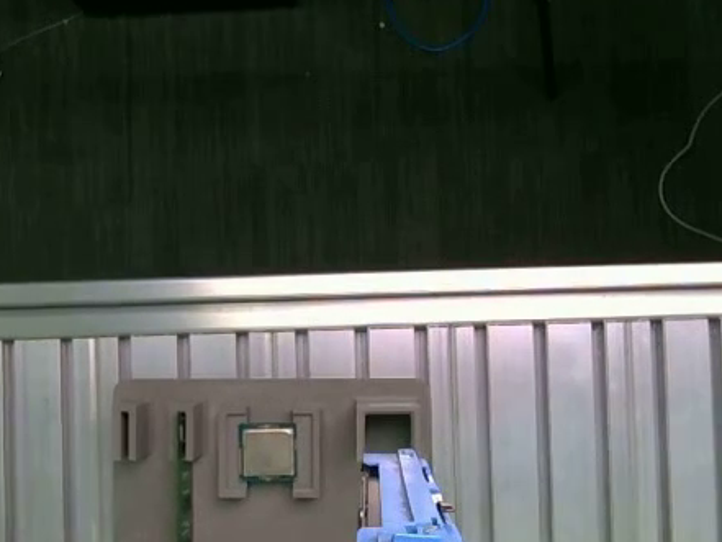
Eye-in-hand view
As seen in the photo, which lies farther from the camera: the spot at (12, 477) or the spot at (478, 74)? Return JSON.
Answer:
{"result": "spot at (478, 74)"}
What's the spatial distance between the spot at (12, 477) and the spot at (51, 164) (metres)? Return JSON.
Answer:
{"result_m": 0.98}
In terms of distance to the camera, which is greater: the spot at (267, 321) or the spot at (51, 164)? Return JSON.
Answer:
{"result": "spot at (51, 164)"}
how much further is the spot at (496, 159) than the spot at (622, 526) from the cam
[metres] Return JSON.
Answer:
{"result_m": 0.86}
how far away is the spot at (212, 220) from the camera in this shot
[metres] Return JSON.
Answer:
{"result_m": 1.25}
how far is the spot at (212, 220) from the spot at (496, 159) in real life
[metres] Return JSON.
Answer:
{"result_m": 0.56}
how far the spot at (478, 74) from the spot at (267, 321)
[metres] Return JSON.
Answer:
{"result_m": 1.00}
